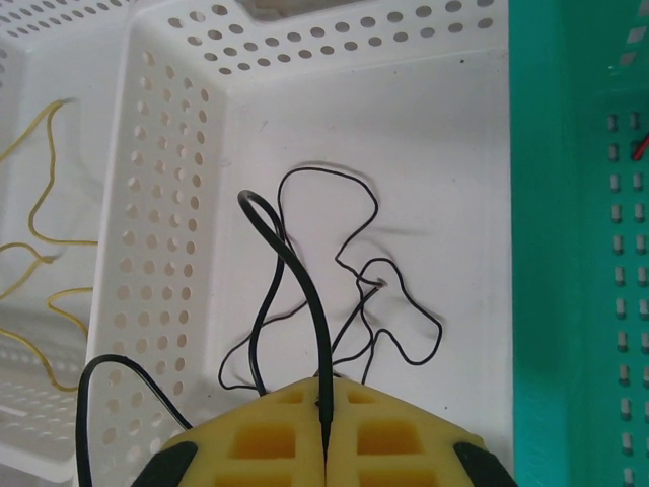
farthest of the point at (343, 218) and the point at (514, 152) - The point at (343, 218).
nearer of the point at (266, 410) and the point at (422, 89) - The point at (266, 410).
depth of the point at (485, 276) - 21 centimeters.
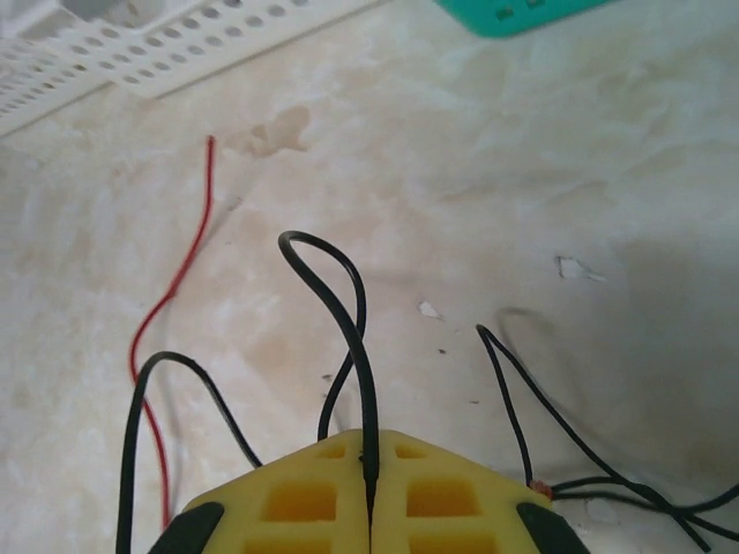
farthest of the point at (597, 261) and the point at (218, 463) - The point at (218, 463).
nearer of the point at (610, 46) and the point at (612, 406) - The point at (612, 406).
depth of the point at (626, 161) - 15 centimeters.
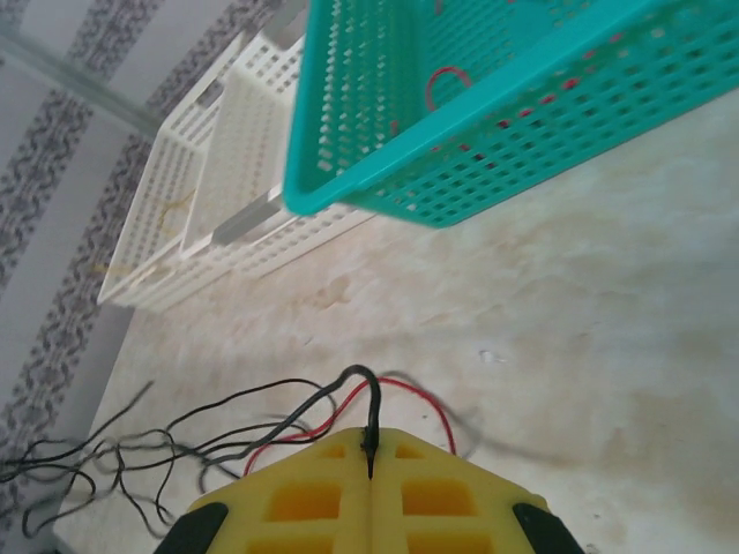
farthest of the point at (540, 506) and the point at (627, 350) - The point at (627, 350).
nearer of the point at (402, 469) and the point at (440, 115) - The point at (402, 469).
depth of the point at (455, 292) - 29 centimeters.
